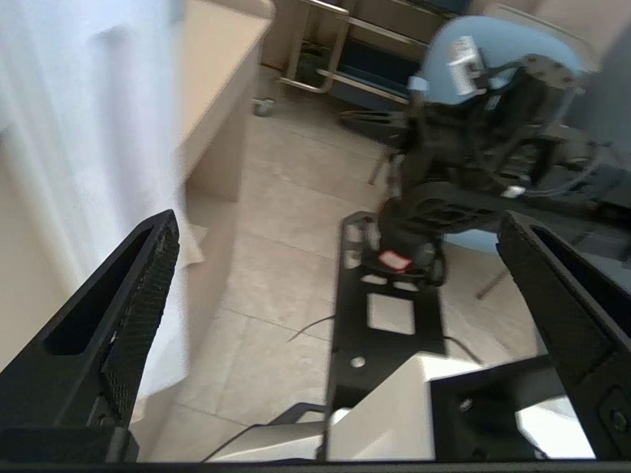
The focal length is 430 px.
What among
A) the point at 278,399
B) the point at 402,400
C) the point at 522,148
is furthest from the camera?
the point at 278,399

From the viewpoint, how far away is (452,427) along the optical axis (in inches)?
9.87

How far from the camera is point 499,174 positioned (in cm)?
49.3

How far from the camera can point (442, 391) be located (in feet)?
0.876

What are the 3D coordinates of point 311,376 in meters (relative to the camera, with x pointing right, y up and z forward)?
(-0.013, -0.419, 1.272)

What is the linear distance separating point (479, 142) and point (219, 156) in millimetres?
684

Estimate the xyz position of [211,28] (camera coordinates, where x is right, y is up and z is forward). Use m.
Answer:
(-0.186, 0.371, 0.754)

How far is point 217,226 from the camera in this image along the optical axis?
1114 millimetres

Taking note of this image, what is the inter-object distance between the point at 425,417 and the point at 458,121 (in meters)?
0.343

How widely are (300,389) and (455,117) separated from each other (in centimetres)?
98.6

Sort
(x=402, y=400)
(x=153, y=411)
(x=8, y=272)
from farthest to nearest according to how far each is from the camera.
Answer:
(x=153, y=411) → (x=8, y=272) → (x=402, y=400)

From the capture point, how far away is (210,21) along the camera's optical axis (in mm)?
770

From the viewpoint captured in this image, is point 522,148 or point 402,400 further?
point 522,148

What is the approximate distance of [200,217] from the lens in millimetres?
1108

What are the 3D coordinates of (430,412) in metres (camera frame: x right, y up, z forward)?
(0.072, -0.110, 0.266)

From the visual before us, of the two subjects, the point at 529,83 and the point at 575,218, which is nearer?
the point at 529,83

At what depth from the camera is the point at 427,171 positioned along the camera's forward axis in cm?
51.2

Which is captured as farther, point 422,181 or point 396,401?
point 422,181

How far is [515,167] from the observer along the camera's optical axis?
48.9 centimetres

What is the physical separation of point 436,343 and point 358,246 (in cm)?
18.1

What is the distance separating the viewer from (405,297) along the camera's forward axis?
63.7 centimetres

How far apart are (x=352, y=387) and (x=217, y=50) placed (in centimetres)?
57.4

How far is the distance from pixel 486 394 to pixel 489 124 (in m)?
0.321
